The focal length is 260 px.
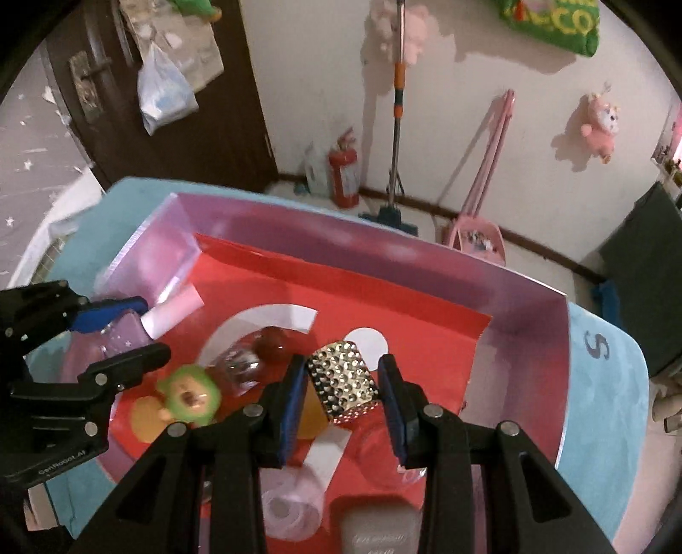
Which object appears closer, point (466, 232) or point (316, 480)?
point (316, 480)

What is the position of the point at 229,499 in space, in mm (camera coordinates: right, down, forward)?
(-26, 47, 42)

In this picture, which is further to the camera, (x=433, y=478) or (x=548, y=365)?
(x=548, y=365)

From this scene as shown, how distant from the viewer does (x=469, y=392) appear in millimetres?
160

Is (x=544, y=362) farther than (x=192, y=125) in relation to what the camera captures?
No

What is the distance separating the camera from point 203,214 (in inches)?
7.85

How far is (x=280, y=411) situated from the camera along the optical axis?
0.080 metres

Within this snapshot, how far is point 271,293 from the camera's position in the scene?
0.206 meters

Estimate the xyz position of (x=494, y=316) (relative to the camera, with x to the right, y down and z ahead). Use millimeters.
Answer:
(109, 15, 163)

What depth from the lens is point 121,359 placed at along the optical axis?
97mm

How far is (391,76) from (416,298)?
38.65 inches

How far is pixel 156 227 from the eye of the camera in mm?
181

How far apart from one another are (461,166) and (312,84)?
720 mm

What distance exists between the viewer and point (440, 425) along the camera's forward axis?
0.069 meters

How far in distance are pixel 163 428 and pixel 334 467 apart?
12.5 cm

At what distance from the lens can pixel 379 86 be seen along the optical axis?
754 mm

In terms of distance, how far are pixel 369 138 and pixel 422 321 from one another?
3.523ft

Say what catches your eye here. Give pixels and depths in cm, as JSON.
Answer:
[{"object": "studded block", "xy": [343, 388], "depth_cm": 10.0}]
